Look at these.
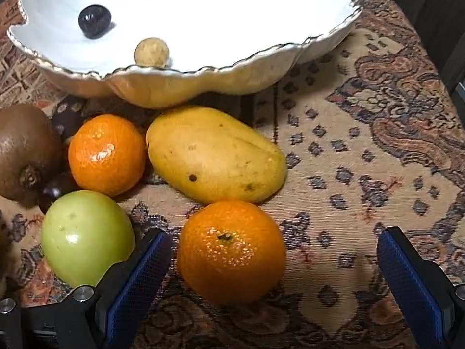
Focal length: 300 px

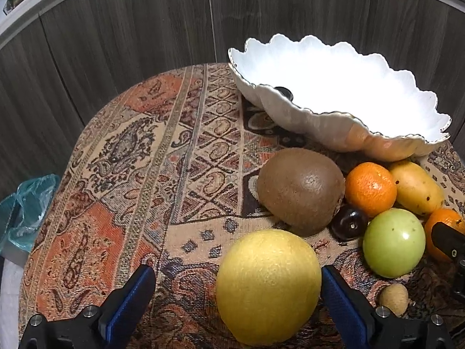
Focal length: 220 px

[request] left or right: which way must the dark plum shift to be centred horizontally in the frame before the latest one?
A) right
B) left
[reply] A
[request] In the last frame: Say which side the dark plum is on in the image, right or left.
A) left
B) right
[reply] B
